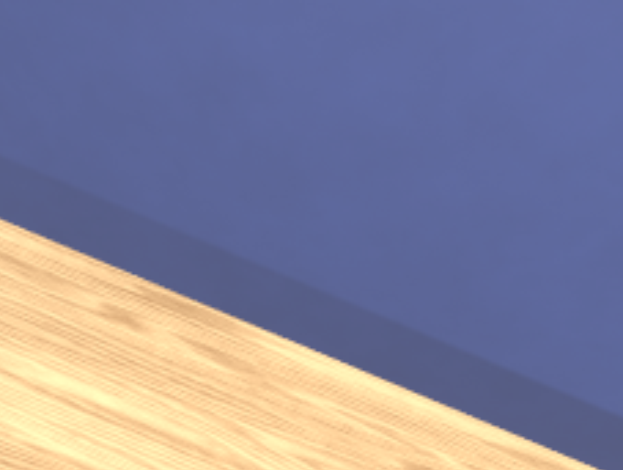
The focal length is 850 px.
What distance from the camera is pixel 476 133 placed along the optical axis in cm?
63.0

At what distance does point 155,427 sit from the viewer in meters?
0.456

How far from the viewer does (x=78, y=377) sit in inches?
17.98

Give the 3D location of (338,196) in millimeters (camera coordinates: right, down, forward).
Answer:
(21, -30, 705)

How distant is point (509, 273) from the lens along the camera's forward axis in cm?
72.5

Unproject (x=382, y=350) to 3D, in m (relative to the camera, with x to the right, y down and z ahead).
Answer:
(0.069, 0.113, 0.845)

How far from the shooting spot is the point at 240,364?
1.633 feet

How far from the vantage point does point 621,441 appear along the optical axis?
860 millimetres

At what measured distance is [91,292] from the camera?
492 millimetres

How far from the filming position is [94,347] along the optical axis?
1.546 feet

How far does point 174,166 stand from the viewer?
72.3 cm
